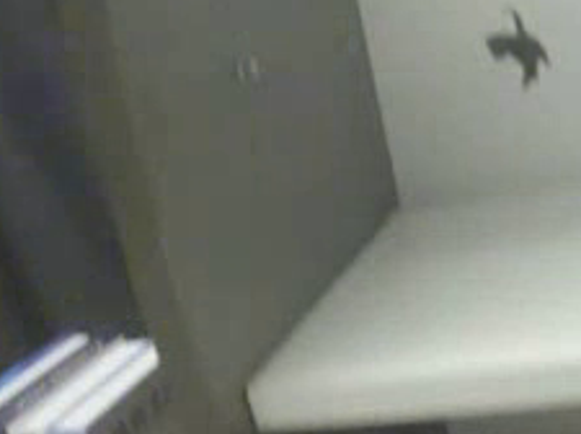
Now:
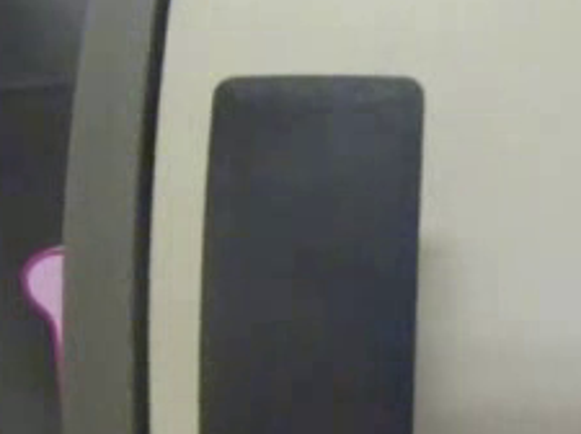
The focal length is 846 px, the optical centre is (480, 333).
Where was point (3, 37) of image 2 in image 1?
out of view
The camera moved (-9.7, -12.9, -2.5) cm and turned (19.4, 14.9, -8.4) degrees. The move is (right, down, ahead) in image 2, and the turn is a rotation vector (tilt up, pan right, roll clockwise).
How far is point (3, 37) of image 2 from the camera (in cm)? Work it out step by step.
Match in image 1: out of view, so can't triangulate
Depth by eye ~ 62.5 cm
